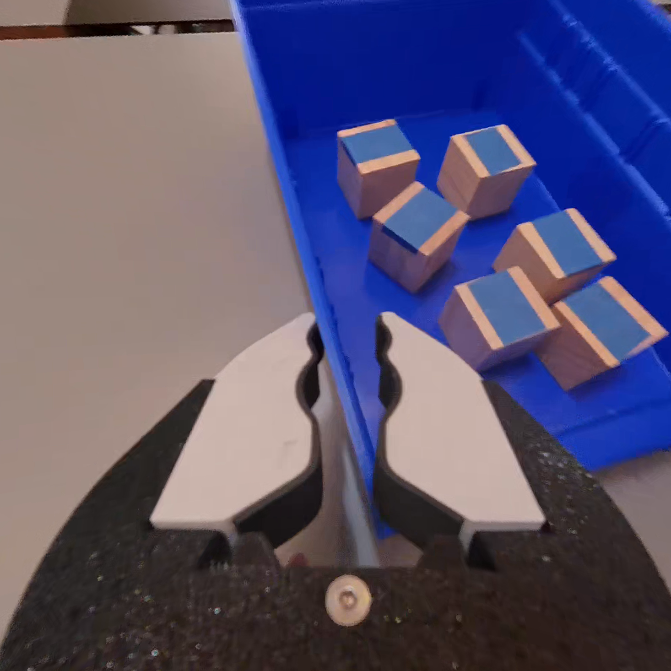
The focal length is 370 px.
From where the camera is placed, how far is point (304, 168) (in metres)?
0.28

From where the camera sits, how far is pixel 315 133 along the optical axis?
29.2cm

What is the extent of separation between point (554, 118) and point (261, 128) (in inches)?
8.38

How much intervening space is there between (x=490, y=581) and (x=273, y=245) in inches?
9.02

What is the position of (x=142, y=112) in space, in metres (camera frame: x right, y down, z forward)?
(-0.151, -0.174, 0.303)

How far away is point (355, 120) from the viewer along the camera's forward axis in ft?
0.96

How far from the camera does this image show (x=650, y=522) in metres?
0.17

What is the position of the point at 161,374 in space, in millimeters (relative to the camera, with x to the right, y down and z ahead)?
(-97, 22, 209)

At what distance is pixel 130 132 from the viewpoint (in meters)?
0.29

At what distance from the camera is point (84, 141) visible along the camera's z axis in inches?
11.29

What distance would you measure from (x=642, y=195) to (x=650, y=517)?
173 mm

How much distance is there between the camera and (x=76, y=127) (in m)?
0.29

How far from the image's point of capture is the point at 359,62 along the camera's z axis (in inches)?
10.26

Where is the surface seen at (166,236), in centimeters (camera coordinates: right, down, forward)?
(-11.0, -6.4, 25.0)

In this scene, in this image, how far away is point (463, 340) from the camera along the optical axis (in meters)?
0.19
